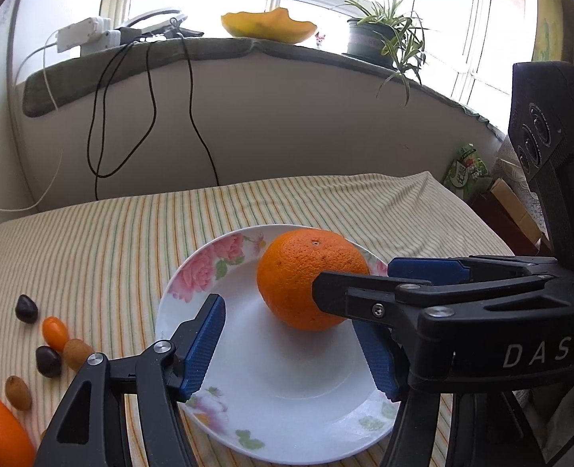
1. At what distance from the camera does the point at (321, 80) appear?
0.388 m
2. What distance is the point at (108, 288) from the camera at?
0.164 m
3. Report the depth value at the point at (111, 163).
0.319 m
